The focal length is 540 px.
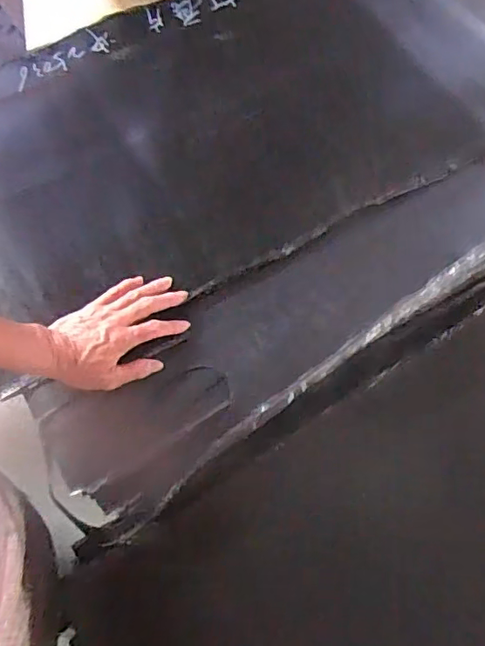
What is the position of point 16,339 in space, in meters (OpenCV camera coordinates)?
(-0.232, 0.017, 0.582)

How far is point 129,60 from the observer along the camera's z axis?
0.879 m

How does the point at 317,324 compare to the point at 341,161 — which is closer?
the point at 317,324

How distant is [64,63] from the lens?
34.22 inches

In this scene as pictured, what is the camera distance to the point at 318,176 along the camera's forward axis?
28.56 inches

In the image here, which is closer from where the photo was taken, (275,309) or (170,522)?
(275,309)

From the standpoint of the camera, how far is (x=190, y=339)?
26.03 inches

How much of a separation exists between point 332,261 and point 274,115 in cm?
25.2

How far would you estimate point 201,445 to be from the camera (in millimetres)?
639

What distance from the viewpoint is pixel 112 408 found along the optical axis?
0.646 m

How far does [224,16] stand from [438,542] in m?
0.911

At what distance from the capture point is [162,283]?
0.679 meters

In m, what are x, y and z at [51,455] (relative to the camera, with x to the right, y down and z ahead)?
(-0.212, 0.148, 0.630)

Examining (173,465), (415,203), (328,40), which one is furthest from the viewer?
(328,40)

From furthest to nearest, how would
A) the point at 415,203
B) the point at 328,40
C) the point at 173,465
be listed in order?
the point at 328,40 > the point at 415,203 > the point at 173,465

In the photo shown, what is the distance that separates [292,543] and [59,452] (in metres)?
0.406

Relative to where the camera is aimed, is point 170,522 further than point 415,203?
Yes

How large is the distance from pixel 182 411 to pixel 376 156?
43.3cm

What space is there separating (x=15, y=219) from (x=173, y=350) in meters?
0.314

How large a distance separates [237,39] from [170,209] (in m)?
0.359

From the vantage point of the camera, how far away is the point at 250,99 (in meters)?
0.801

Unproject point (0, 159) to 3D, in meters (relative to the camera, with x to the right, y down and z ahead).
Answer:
(-0.356, -0.245, 0.832)

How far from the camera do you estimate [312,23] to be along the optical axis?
86.3 centimetres
